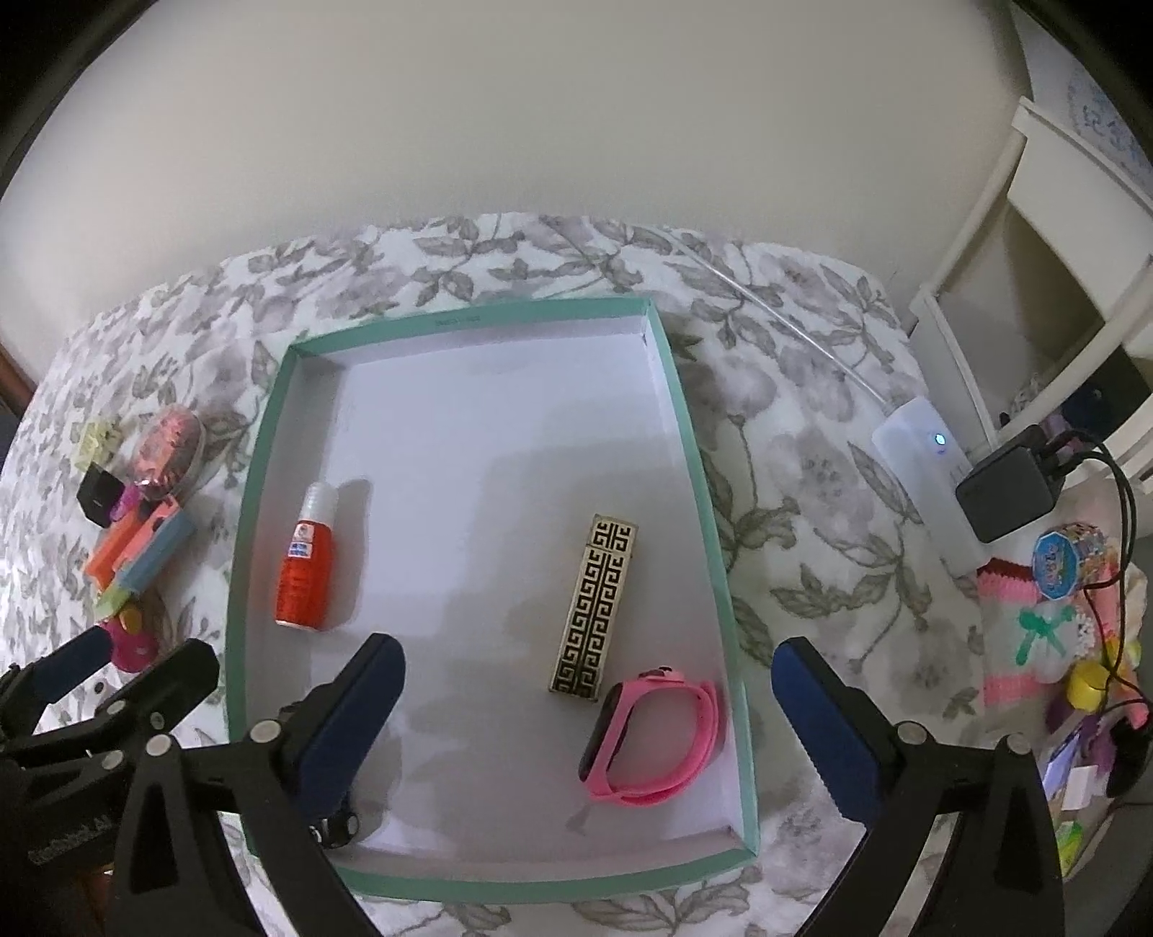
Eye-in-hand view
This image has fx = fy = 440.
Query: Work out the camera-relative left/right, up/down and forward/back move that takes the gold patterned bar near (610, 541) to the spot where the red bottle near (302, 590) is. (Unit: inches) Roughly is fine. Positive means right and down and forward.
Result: (-6, +1, -1)
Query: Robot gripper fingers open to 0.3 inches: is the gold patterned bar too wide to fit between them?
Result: Yes.
